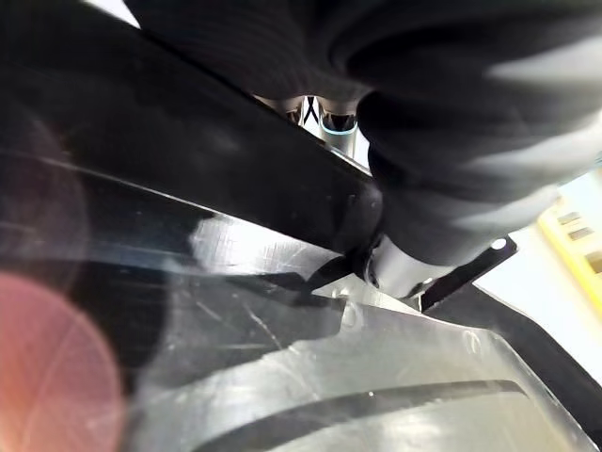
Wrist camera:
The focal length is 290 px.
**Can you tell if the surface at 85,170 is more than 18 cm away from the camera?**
no

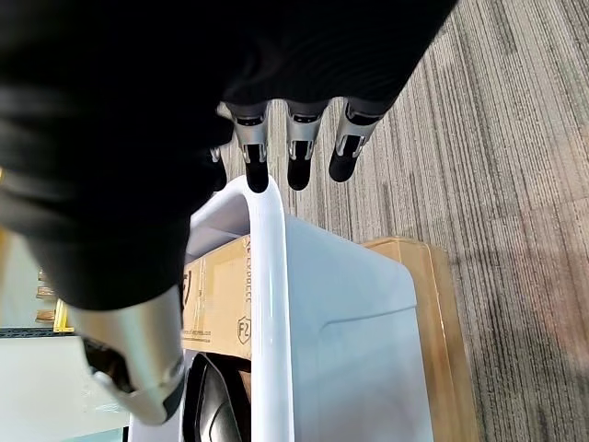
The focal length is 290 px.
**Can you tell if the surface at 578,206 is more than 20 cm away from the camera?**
yes

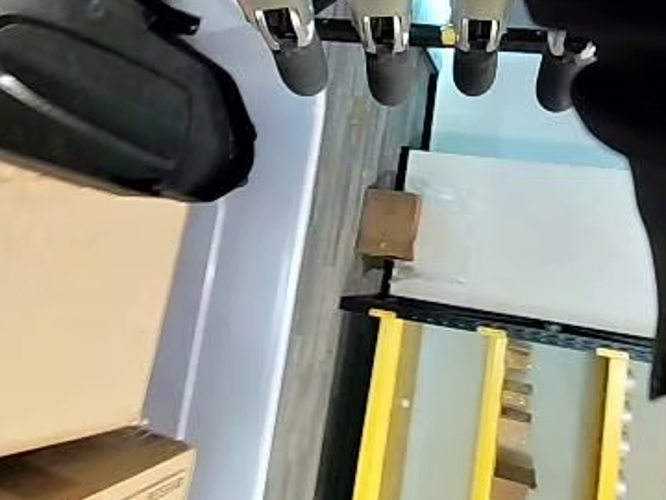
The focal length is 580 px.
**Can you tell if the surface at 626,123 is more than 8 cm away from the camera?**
no

